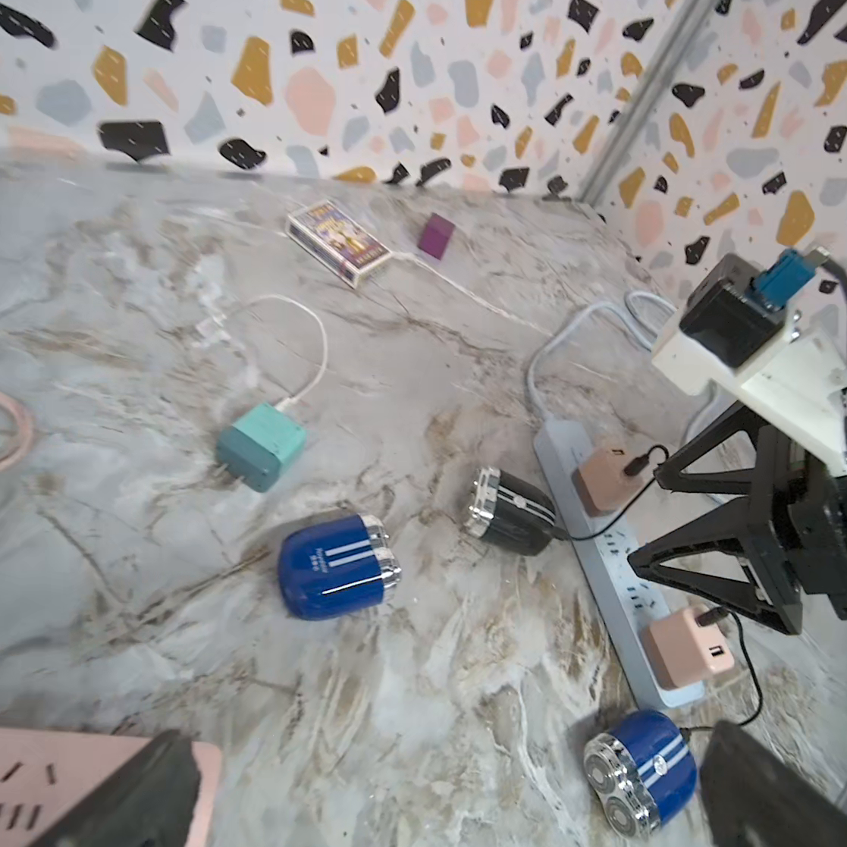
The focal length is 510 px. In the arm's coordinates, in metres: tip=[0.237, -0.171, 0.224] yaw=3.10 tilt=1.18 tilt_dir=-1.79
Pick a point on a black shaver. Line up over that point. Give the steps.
Black shaver: pixel (509, 511)
Going straight down, the gripper lands at: (281, 845)
Offset right in the image ≈ 0.120 m
Offset up in the image ≈ 0.187 m
Image right, in the arm's axes = (cos(yaw), sin(yaw)) = (cos(3.10), sin(3.10)) = (-0.999, 0.042)
Image up, in the arm's axes = (-sin(yaw), cos(yaw)) = (-0.042, -0.999)
Move = offset right * image right + offset up * image up = 0.120 * (-0.999, 0.042) + 0.187 * (-0.042, -0.999) = (-0.128, -0.182) m
New position = tip + move = (0.237, -0.171) + (-0.128, -0.182) = (0.109, -0.353) m
Distance to move = sqrt((-0.128)^2 + (-0.182)^2) = 0.223 m
Already lined up (within 0.02 m)? 0.223 >= 0.02, so no
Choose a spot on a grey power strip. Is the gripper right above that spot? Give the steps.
Grey power strip: pixel (600, 586)
Going straight down, the gripper lands at: (281, 845)
Offset right in the image ≈ 0.208 m
Offset up in the image ≈ 0.157 m
Image right, in the arm's axes = (cos(yaw), sin(yaw)) = (cos(3.10), sin(3.10)) = (-0.999, 0.042)
Image up, in the arm's axes = (-sin(yaw), cos(yaw)) = (-0.042, -0.999)
Move = offset right * image right + offset up * image up = 0.208 * (-0.999, 0.042) + 0.157 * (-0.042, -0.999) = (-0.214, -0.148) m
New position = tip + move = (0.237, -0.171) + (-0.214, -0.148) = (0.023, -0.319) m
Distance to move = sqrt((-0.214)^2 + (-0.148)^2) = 0.260 m
Lined up (within 0.02 m)? 0.260 >= 0.02, so no
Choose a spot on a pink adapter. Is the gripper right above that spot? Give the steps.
Pink adapter: pixel (600, 482)
Going straight down, the gripper lands at: (281, 845)
Offset right in the image ≈ 0.190 m
Offset up in the image ≈ 0.216 m
Image right, in the arm's axes = (cos(yaw), sin(yaw)) = (cos(3.10), sin(3.10)) = (-0.999, 0.042)
Image up, in the arm's axes = (-sin(yaw), cos(yaw)) = (-0.042, -0.999)
Move = offset right * image right + offset up * image up = 0.190 * (-0.999, 0.042) + 0.216 * (-0.042, -0.999) = (-0.199, -0.208) m
New position = tip + move = (0.237, -0.171) + (-0.199, -0.208) = (0.038, -0.379) m
Distance to move = sqrt((-0.199)^2 + (-0.208)^2) = 0.288 m
Lined up (within 0.02 m)? 0.288 >= 0.02, so no
